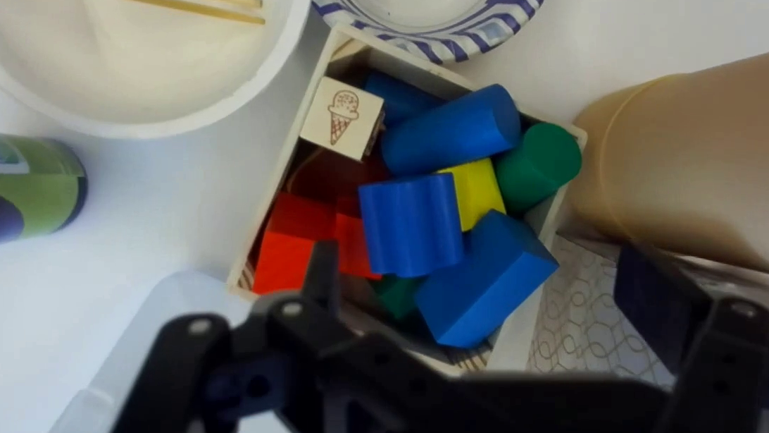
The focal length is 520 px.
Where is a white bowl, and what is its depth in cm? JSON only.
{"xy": [135, 70], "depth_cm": 27.0}
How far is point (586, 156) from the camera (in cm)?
29.5
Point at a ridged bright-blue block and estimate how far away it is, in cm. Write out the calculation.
Location: (410, 211)
Endpoints: (404, 179), (420, 276)
Apparent size = √((420 - 404)² + (276 - 179)²) = 98 px
Actual size ≈ 4.4 cm
Depth = focal length · actual size / apparent size = 520 · 4.4 / 98 = 23.3 cm
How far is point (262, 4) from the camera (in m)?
0.273
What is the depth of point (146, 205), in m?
0.293
